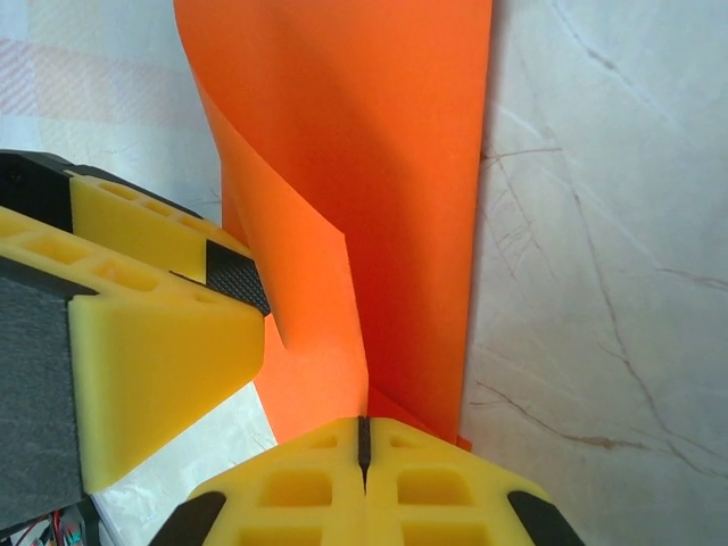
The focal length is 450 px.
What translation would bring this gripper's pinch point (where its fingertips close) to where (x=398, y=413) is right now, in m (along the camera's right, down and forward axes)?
(0.008, -0.003, 0.009)

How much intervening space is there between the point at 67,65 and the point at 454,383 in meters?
0.27

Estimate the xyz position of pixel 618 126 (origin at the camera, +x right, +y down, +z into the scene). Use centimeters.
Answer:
(3.9, -2.2, 6.6)

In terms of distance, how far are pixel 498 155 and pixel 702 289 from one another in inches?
1.48

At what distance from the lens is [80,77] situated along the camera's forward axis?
229 millimetres

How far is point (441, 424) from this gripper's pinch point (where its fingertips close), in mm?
17

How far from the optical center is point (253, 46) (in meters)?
0.12

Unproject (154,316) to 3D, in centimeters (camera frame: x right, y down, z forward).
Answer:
(-3.4, 0.7, 7.5)

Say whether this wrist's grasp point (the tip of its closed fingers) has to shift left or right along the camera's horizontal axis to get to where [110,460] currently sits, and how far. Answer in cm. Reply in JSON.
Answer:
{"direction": "left", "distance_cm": 4.3}

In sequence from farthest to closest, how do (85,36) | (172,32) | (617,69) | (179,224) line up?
(85,36), (172,32), (179,224), (617,69)

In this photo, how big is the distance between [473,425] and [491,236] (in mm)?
40

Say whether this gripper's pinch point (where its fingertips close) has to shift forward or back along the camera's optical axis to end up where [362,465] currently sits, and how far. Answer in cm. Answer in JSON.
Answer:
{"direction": "back", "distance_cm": 2.3}

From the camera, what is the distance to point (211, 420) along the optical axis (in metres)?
0.18

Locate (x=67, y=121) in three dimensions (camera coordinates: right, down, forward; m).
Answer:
(-0.167, -0.088, 0.254)

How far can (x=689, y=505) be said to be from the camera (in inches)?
2.64

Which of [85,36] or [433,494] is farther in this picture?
[85,36]

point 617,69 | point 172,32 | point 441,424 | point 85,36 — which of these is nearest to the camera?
point 617,69

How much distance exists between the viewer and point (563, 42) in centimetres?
7.0

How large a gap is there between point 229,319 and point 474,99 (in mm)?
62

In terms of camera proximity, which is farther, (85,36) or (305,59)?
(85,36)

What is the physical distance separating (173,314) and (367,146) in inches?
2.08

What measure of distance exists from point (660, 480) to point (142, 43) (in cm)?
20.7

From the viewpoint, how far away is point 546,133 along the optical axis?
74mm

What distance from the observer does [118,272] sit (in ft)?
0.28

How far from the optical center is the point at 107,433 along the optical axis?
7.3cm

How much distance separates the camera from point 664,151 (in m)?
0.06
